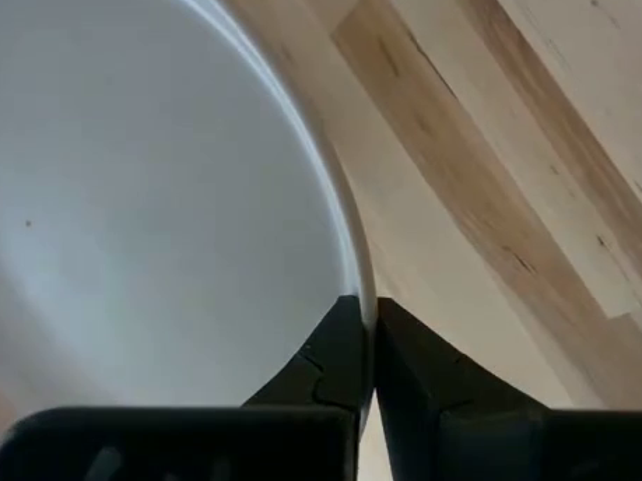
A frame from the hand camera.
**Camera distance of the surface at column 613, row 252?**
Approx. 229 millimeters

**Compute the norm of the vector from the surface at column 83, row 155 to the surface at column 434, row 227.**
Approx. 205 millimeters

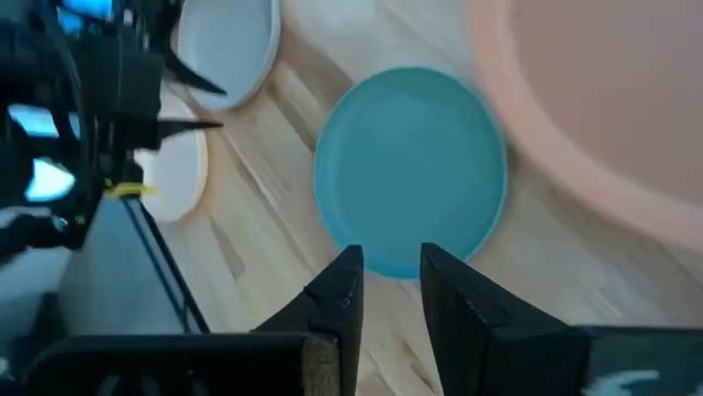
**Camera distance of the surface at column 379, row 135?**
Approx. 343 millimeters

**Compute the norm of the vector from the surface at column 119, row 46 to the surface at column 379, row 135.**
Approx. 213 millimeters

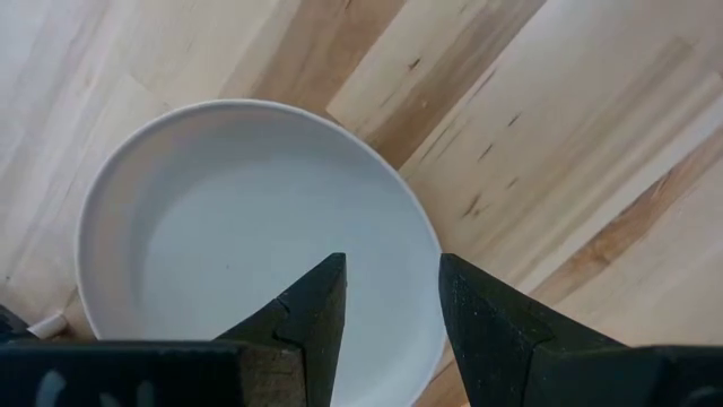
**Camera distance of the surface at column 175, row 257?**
Approx. 197 millimeters

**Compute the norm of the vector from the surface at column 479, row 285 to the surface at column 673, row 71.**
Approx. 139 millimeters

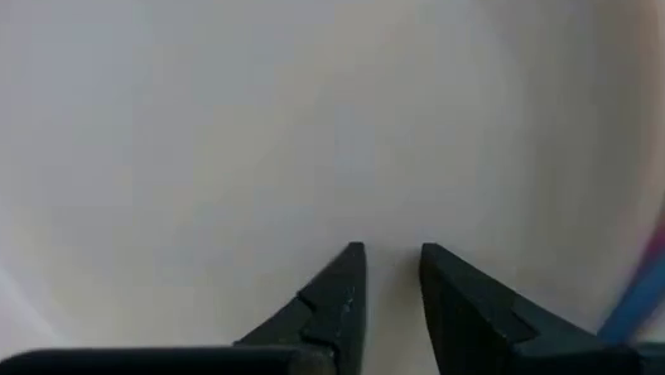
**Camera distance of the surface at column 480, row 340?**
Approx. 71 millimeters

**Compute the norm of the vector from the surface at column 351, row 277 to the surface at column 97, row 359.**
Approx. 52 millimeters

